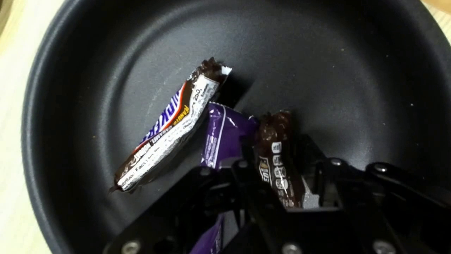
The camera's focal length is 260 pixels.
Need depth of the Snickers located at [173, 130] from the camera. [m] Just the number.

0.190

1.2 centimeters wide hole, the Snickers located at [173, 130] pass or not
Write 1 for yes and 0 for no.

0

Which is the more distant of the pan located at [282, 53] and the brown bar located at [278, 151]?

pan

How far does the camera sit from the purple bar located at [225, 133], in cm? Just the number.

17.3

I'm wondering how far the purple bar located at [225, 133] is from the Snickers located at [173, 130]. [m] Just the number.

0.043

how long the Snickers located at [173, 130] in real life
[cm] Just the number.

12.4

